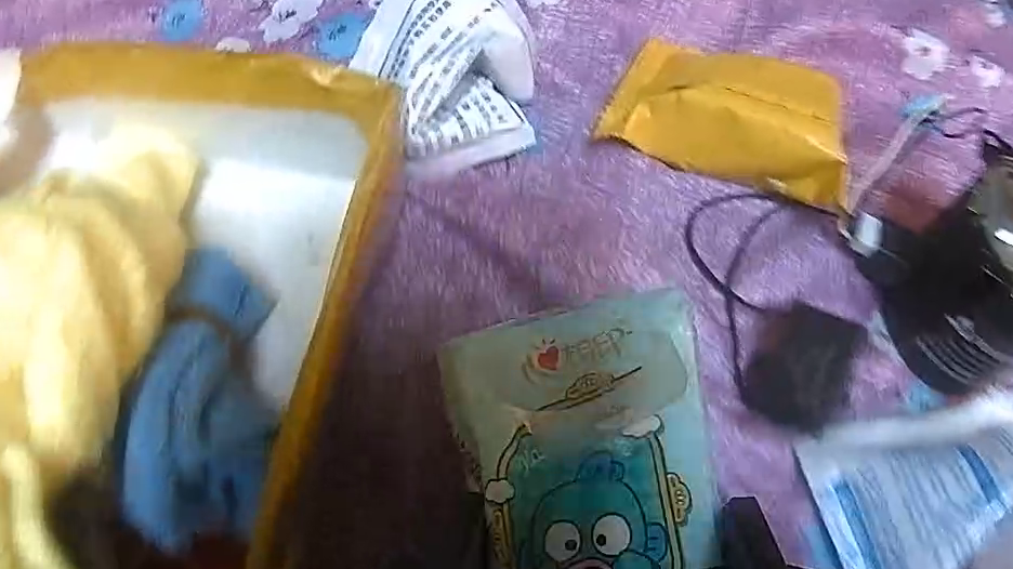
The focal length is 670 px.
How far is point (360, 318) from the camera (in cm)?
16.9
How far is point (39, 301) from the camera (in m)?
0.083
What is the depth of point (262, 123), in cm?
16.3
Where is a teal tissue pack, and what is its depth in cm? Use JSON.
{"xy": [575, 413], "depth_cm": 11.3}
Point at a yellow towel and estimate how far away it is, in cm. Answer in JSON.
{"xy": [40, 311], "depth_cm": 8.3}
